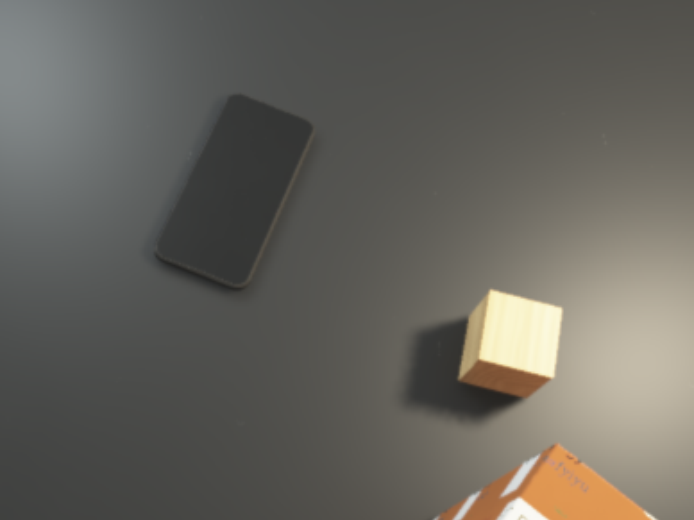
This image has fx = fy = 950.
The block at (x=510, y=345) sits 63.1 centimeters from the camera.
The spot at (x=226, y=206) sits 68.5 centimeters from the camera.
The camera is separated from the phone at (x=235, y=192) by 69.1 centimeters.
